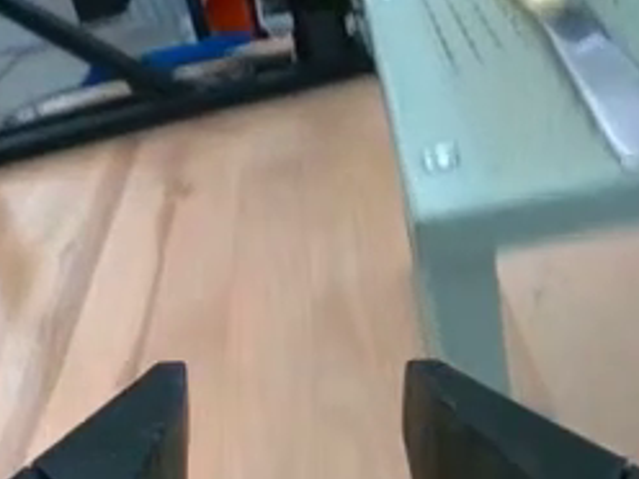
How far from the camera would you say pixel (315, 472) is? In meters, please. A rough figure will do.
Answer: Looks like 0.34 meters.
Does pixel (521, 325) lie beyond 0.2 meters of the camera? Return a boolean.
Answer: True
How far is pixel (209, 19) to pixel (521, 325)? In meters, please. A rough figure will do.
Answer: 2.54 meters
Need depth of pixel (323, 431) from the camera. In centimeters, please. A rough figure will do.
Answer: 36 centimeters, roughly.
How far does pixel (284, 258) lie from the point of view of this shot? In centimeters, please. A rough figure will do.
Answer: Pixel (284, 258) sits about 50 centimeters away.
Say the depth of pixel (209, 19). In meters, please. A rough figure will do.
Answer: Approximately 2.77 meters.
